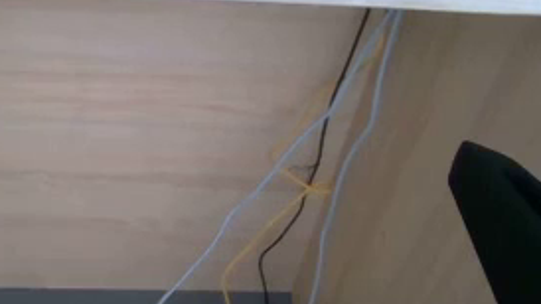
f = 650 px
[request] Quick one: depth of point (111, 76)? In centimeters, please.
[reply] 96.7 centimeters
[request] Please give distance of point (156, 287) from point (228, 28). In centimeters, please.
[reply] 62.2 centimeters
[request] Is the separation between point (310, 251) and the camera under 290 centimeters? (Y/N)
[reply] Y
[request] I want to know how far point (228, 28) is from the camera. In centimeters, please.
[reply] 94.2 centimeters
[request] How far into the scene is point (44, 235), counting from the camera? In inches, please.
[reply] 46.7 inches
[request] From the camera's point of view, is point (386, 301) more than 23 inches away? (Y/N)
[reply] Y
